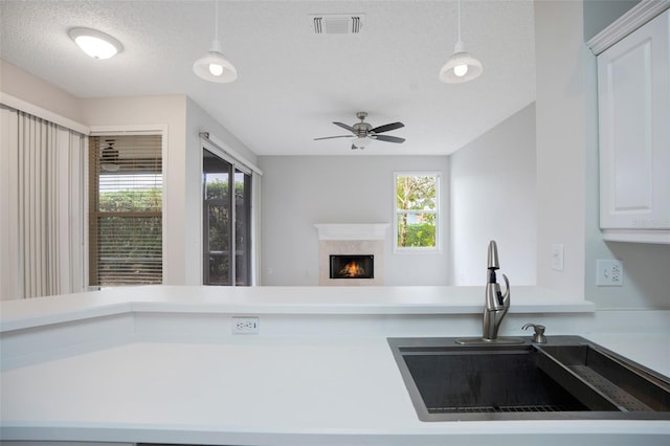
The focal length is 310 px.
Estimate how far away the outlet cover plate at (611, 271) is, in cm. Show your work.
Edges: (595, 272), (622, 272)
Physical span ≈ 11.4 cm
Span in the image = 622 − 595 = 27 px
Depth = focal length × physical span ÷ span in the image = 310 × 11.4 ÷ 27 = 130.9 cm
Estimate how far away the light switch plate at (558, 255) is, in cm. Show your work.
Edges: (557, 243), (557, 270)
Physical span ≈ 12.8 cm
Span in the image = 270 − 243 = 27 px
Depth = focal length × physical span ÷ span in the image = 310 × 12.8 ÷ 27 = 147.0 cm
